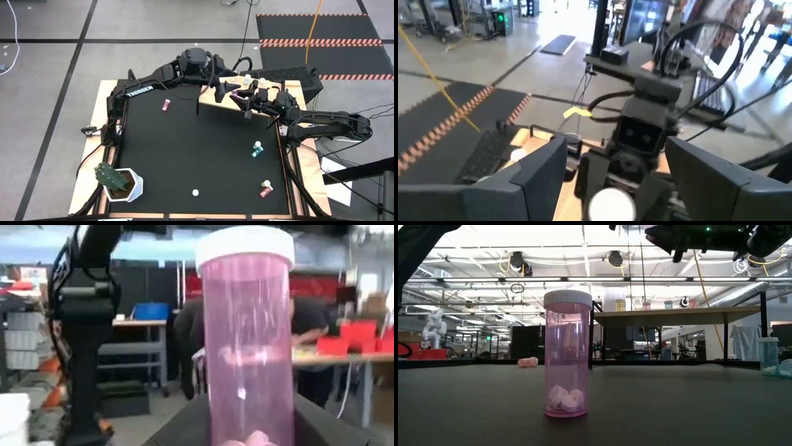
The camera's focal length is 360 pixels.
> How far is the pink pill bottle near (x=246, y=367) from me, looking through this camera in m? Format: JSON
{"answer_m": 0.09}
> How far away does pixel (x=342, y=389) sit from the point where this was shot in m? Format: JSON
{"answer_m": 3.87}
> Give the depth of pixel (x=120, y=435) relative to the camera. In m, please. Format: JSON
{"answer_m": 3.23}
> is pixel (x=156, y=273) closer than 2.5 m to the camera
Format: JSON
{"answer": false}
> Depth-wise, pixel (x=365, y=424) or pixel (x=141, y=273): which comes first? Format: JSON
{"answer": "pixel (x=365, y=424)"}
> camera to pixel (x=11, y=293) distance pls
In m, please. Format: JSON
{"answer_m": 2.68}
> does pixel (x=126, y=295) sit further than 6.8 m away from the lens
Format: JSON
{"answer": false}
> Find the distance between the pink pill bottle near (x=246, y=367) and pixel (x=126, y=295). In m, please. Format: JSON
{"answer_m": 4.36}
